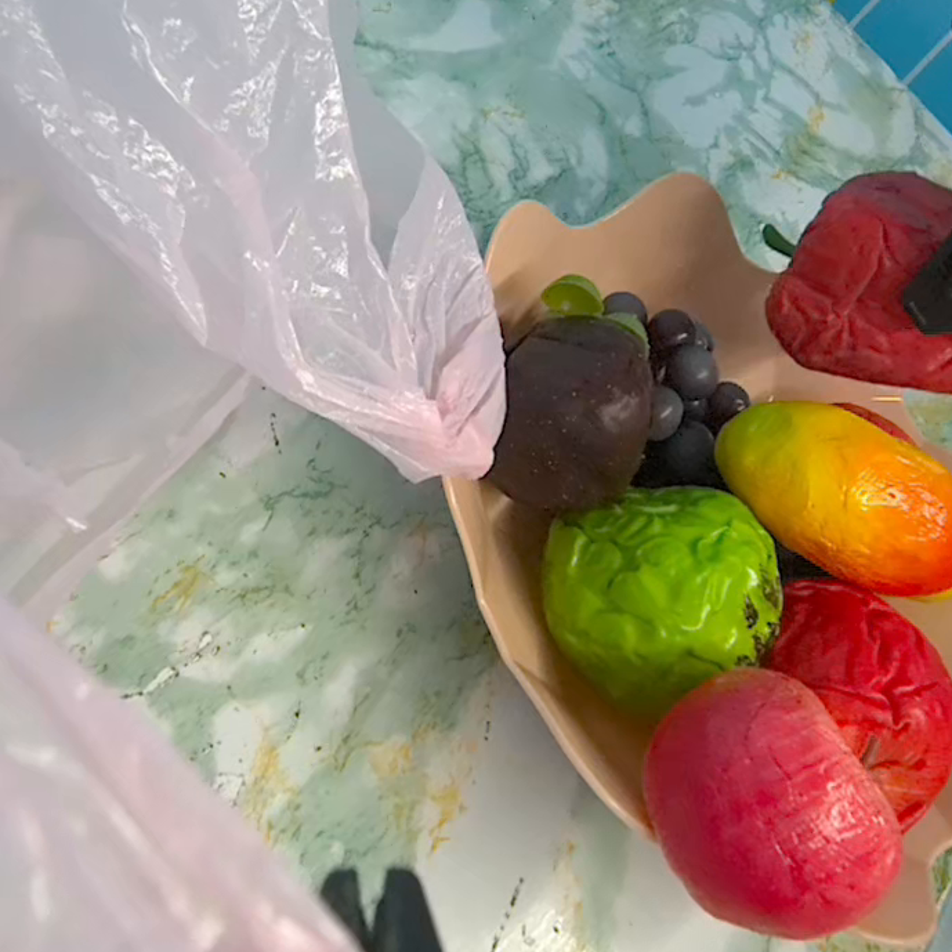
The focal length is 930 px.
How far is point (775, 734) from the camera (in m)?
0.225
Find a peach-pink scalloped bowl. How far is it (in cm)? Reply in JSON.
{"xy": [661, 246], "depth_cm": 37.6}
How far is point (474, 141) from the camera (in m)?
0.440
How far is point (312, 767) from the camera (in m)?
0.282
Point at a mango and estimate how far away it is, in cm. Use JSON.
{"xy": [846, 488], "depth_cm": 27.9}
